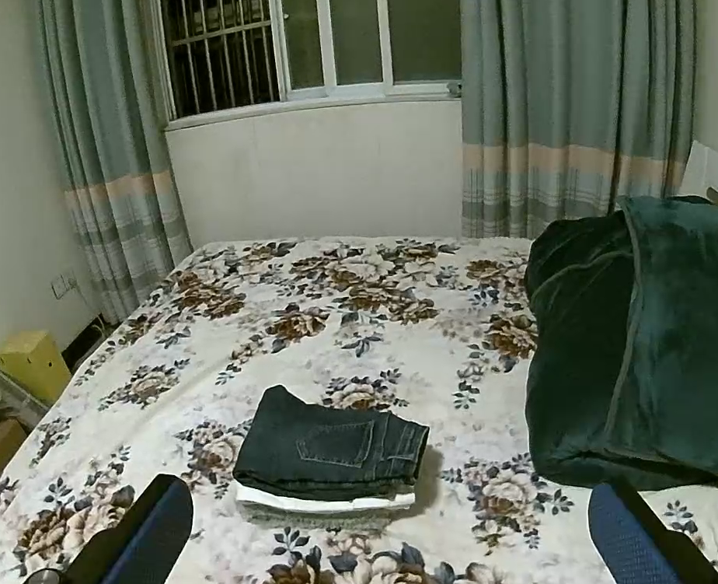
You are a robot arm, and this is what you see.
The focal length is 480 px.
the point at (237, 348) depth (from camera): 1279 mm
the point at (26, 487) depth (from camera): 873 mm
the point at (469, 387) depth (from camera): 1057 mm
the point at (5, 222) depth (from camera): 1795 mm
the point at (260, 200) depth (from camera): 2110 mm
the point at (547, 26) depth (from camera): 1460 mm
